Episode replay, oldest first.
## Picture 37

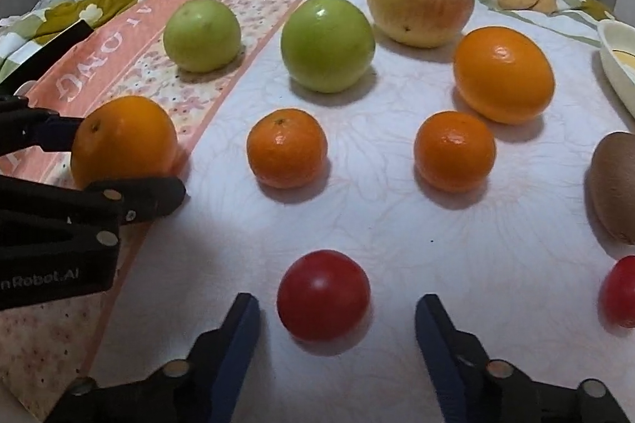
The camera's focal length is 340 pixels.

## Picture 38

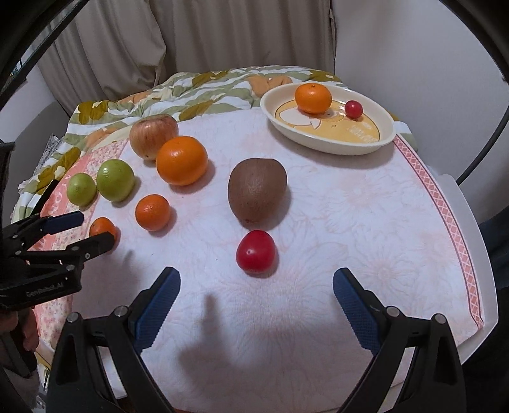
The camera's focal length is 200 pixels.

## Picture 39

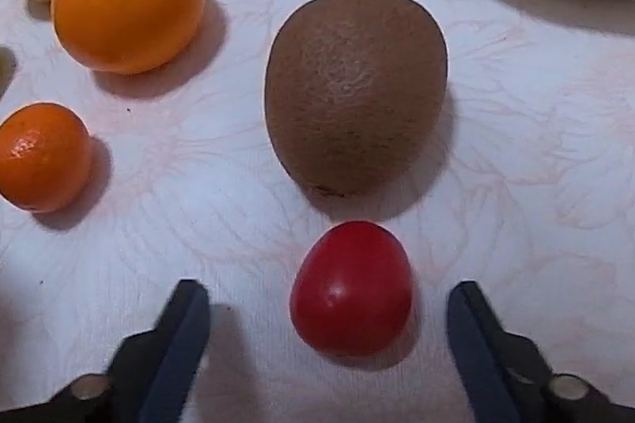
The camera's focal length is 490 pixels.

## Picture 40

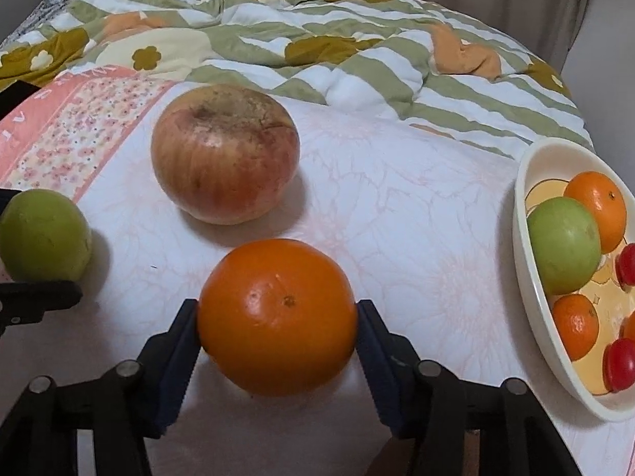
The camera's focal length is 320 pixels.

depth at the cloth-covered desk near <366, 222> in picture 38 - 6.6 inches
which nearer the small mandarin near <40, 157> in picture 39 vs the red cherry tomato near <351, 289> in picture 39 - the red cherry tomato
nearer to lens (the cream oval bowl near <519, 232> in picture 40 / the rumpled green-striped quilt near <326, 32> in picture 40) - the cream oval bowl
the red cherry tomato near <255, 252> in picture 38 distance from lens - 5.6 inches
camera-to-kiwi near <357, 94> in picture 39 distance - 4.7 inches
